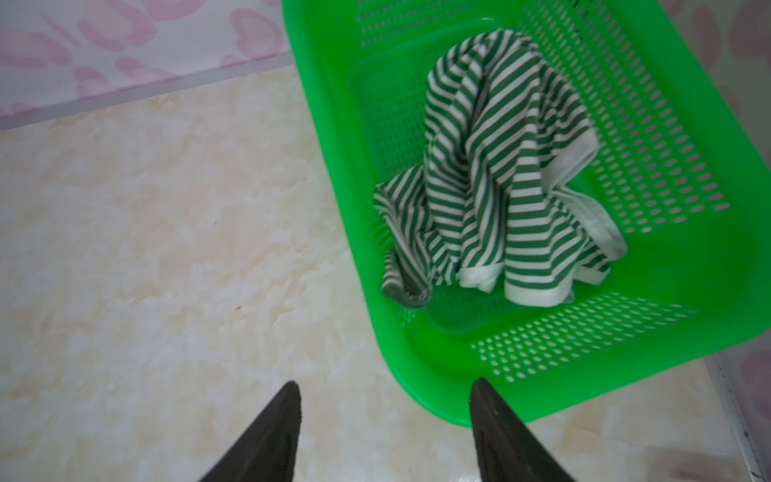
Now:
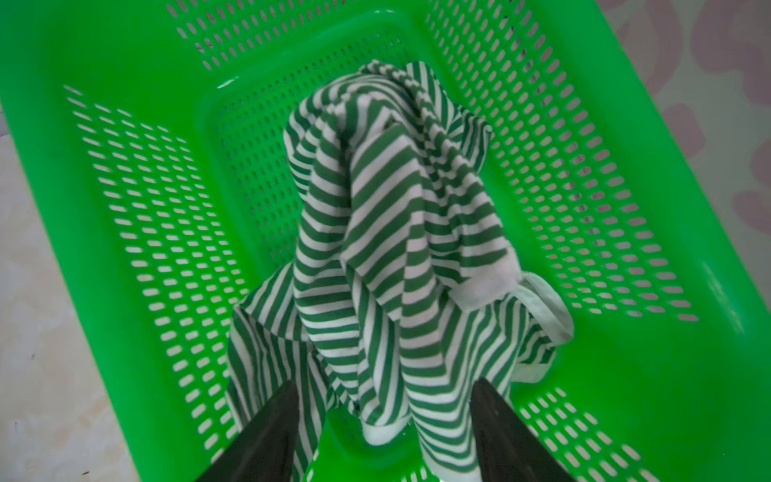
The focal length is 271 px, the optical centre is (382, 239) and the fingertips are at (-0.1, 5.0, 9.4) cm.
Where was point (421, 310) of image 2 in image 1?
[529, 171]
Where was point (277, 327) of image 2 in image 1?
[403, 203]
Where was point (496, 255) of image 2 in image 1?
[581, 131]
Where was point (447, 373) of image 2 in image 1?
[546, 215]
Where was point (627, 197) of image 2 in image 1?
[679, 131]
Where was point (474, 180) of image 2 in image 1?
[567, 89]
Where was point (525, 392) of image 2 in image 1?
[584, 292]
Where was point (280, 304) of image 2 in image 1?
[408, 186]
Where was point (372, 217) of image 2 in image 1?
[504, 101]
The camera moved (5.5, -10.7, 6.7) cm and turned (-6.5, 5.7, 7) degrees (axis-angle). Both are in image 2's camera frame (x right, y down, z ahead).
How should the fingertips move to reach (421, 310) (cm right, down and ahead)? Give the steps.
In image 1: (529, 171)
Lens distortion: small
Without the rotation = (529, 171) rotated by (6.5, -5.7, -7) degrees = (490, 125)
Disparity in y = 125 − 310 = -185 px
Pixels from centre = 125 − 239 = -114 px
Depth = (focal length × move down − pixels from centre × move ahead) / disparity = (271 × (-10.7) − (-114) × 6.7) / (-185) = (-2899.7 − (-763.8)) / (-185) = -2135.9 / (-185) = 11.5 cm
Right of the camera ≈ 1.6 cm
Down from the camera ≈ 2.8 cm
From the fingertips = (right, down, depth) − fingertips = (1.6, 2.8, 11.5) − (-0.1, 5.0, 9.4) = (1.7, -2.2, 2.1) cm
Between the fingers? no
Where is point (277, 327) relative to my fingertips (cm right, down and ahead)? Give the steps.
In image 1: (403, 203)
Lens distortion: small
Without the rotation = (403, 203) rotated by (6.5, -5.7, -7) degrees = (370, 171)
Disparity in y = 171 − 327 = -156 px
Pixels from centre = 171 − 239 = -68 px
Depth = (focal length × move down − pixels from centre × move ahead) / disparity = (271 × (-10.7) − (-68) × 6.7) / (-156) = (-2899.7 − (-455.6)) / (-156) = -2444.1 / (-156) = 15.7 cm
Right of the camera ≈ -6.1 cm
Down from the camera ≈ 4.7 cm
From the fingertips = (right, down, depth) − fingertips = (-6.1, 4.7, 15.7) − (-0.1, 5.0, 9.4) = (-6.0, -0.3, 6.3) cm
Between the fingers? no
